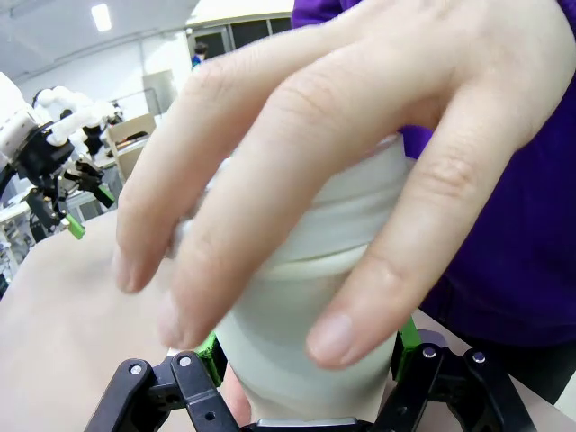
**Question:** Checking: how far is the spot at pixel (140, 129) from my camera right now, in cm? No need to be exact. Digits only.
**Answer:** 50

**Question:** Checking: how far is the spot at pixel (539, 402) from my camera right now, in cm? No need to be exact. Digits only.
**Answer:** 17

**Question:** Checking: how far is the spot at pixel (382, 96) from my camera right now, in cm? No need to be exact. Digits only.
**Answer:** 7

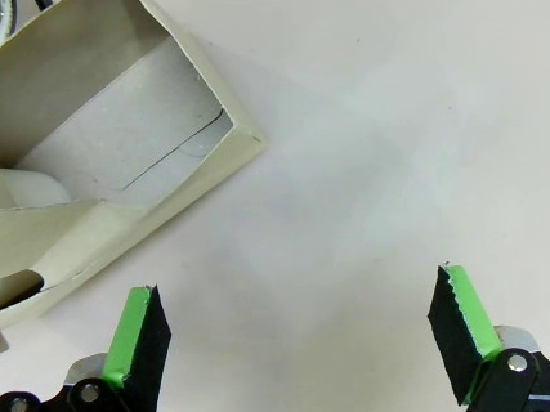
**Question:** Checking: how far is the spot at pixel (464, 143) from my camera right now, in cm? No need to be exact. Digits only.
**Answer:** 23

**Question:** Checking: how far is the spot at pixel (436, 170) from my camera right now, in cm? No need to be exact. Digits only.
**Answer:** 23

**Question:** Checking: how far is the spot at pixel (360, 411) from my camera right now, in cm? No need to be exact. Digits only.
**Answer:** 24

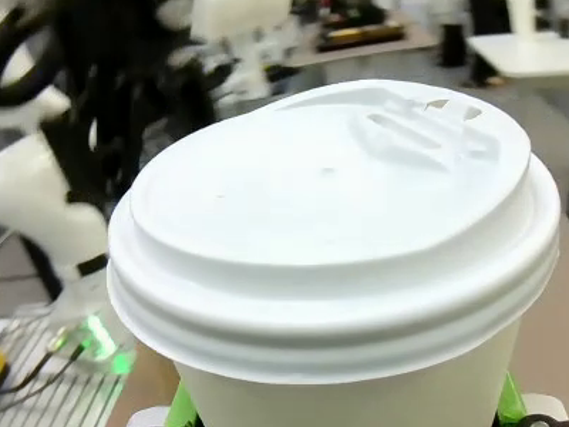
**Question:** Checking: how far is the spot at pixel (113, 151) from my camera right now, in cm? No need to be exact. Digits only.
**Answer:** 30

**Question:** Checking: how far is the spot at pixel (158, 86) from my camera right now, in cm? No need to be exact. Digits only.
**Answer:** 32

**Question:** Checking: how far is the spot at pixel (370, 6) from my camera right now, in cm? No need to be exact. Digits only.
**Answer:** 227

